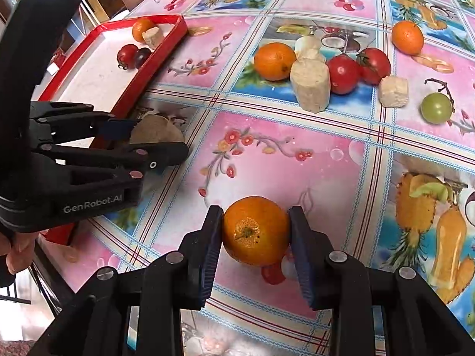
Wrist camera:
What camera-frame translation would place the orange at pixel <255, 232> exactly where the green round fruit at pixel <436, 106> is (left/right, up/down, forward/back)?
Options: left by 14.1 centimeters, up by 6.9 centimeters, forward by 4.4 centimeters | right by 14.1 centimeters, down by 6.9 centimeters, forward by 4.4 centimeters | left by 14.1 centimeters, down by 6.9 centimeters, forward by 4.4 centimeters | right by 14.1 centimeters, up by 6.9 centimeters, forward by 4.4 centimeters
right by 14.1 centimeters, up by 6.9 centimeters, forward by 4.4 centimeters
Measured against the orange at pixel <255, 232>, does the lone tangerine sit left or right in the frame?
Options: left | right
right
Which way, closer to the camera or farther from it, must the lone tangerine be carried to arrive at the orange at pixel <255, 232>?
Options: farther | closer
closer
